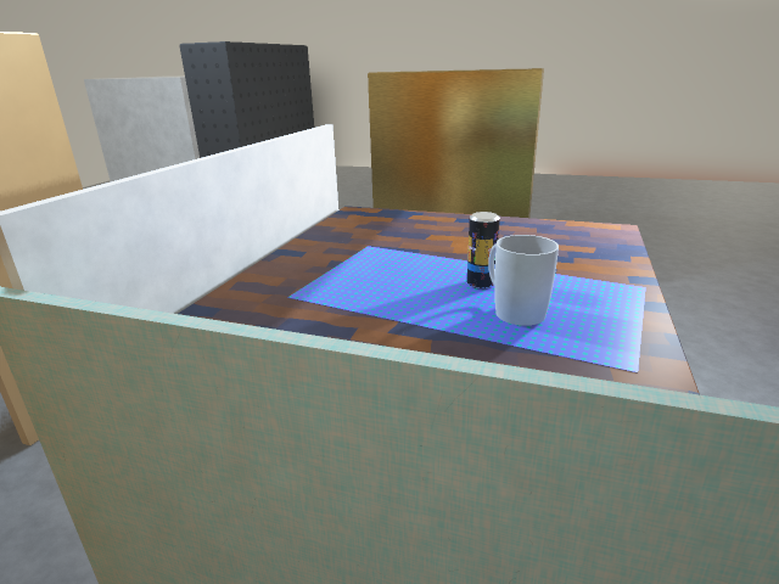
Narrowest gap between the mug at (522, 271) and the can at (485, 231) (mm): 21
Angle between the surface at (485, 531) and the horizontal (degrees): 90
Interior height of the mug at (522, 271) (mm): 119
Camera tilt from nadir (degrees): 65
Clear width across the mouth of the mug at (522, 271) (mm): 89
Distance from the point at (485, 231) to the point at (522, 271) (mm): 147
